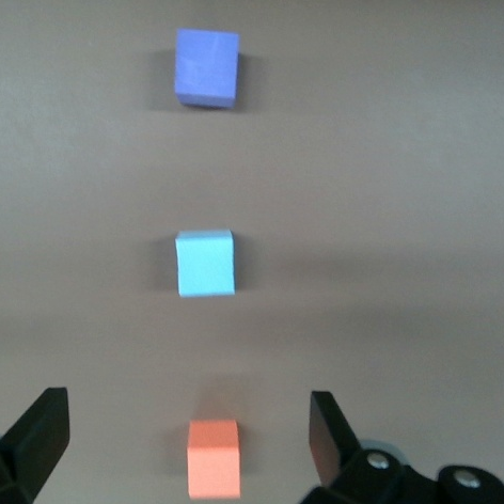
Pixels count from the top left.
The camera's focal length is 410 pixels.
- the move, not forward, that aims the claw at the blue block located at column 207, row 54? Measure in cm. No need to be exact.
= 0 to the right / 22 up
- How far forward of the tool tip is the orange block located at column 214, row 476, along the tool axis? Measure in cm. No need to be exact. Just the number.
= 30
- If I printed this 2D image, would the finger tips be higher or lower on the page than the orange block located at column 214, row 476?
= higher
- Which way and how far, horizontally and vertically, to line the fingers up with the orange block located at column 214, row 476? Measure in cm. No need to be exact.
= 1 to the right / 24 down
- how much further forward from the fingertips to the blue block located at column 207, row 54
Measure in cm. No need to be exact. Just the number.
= 26
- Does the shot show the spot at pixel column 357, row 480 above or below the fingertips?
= below
